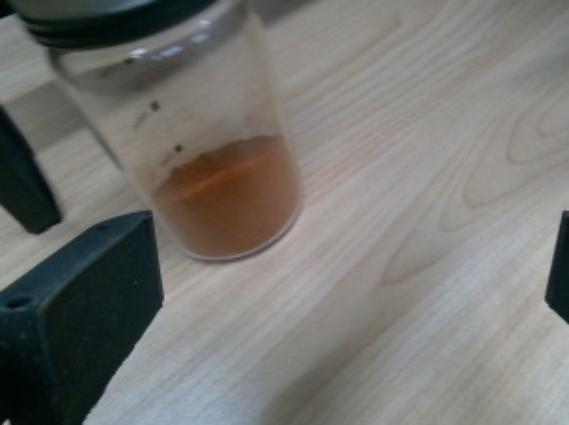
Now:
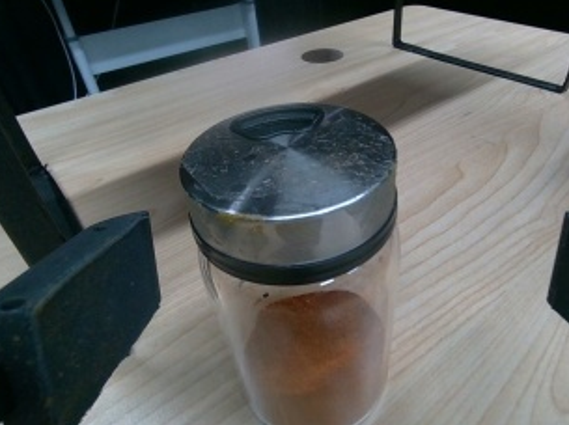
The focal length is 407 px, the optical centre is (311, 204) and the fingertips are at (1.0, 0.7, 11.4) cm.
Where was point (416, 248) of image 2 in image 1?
[346, 93]
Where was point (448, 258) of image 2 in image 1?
[376, 97]
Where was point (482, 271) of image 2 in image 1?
[409, 103]
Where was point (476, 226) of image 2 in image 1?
[409, 65]
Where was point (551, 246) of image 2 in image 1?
[483, 72]
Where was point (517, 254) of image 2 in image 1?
[447, 84]
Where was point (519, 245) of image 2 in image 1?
[451, 75]
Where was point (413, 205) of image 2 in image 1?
[345, 57]
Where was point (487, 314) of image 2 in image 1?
[410, 138]
